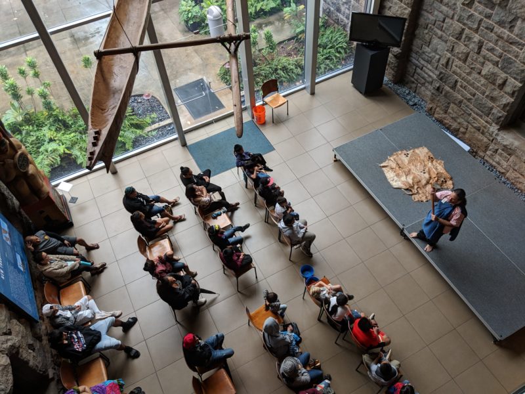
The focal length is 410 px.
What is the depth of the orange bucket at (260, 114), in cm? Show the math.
Edges: (259, 104), (259, 125)
True size ≈ 39.9 cm
Apparent size = 125 - 104 = 21 px
Distance from the camera = focal length · true size / apparent size = 410 · 39.9 / 21 = 779.0 cm
